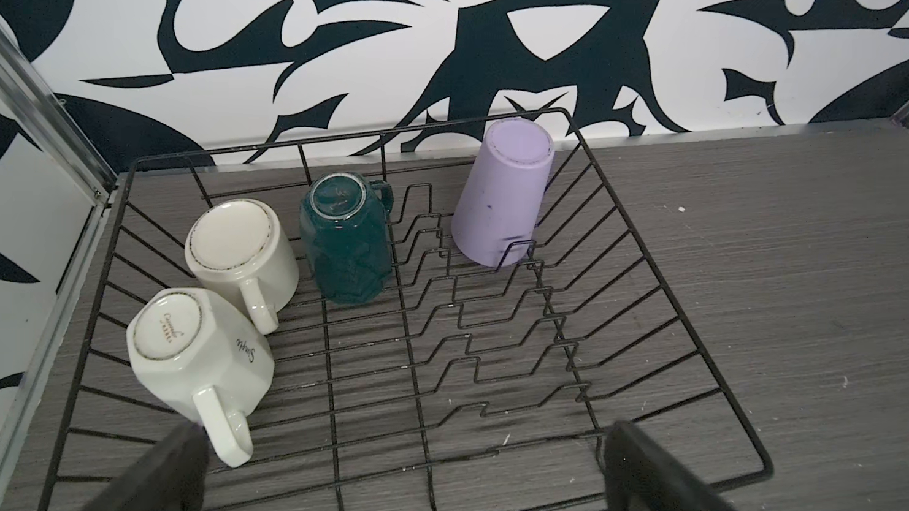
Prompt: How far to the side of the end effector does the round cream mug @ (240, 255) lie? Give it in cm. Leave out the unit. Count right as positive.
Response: -13.0

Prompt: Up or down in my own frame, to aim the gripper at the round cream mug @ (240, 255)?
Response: down

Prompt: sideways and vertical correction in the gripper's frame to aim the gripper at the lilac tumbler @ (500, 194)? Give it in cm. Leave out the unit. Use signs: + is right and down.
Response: (9.5, 6.5)

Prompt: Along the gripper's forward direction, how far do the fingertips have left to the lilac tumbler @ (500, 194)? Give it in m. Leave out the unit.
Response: 0.281

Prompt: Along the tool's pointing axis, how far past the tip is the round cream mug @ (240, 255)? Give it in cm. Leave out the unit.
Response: 22.7

